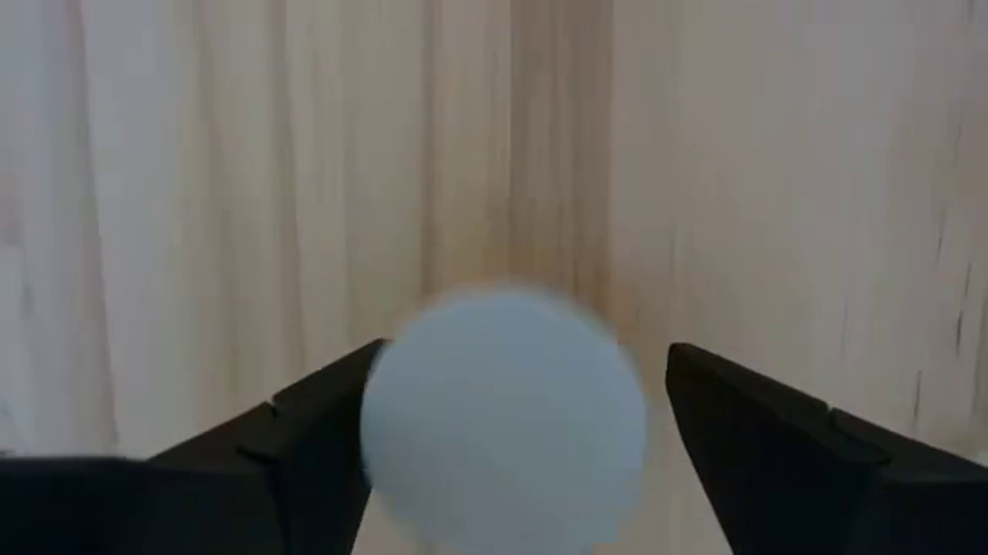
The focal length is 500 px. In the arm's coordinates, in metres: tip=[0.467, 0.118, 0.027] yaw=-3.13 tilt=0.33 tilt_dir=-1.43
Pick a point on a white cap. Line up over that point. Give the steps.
White cap: at (502, 417)
Going straight down, the gripper lands at: (543, 369)
Offset right in the image ≈ -0.008 m
Offset up in the image ≈ 0.000 m
Image right, in the arm's axes = (cos(yaw), sin(yaw)) = (cos(-3.13), sin(-3.13)) = (-1.000, -0.012)
Image up, in the arm's axes = (-sin(yaw), cos(yaw)) = (0.012, -1.000)
Move = offset right * image right + offset up * image up = -0.008 * (-1.000, -0.012) + 0.000 * (0.012, -1.000) = (0.008, 0.000) m
Target = tip + move = (0.467, 0.118) + (0.008, 0.000) = (0.475, 0.118) m
Length of the move = sqrt(0.008^2 + 0.000^2) = 0.008 m
Lined up before the move (within 0.02 m)? 0.008 < 0.02, so yes
